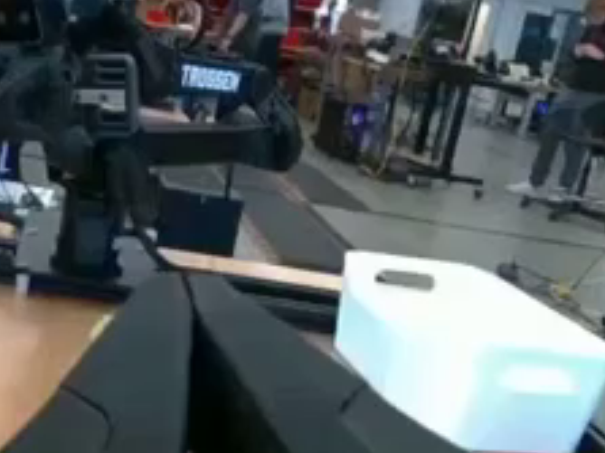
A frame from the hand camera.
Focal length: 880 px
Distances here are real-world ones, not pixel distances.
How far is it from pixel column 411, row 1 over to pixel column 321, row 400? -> 5.44 m
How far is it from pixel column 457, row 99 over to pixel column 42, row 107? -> 4.82 m
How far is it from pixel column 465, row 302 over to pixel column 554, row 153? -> 4.75 m
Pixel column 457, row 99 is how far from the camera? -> 5.34 m
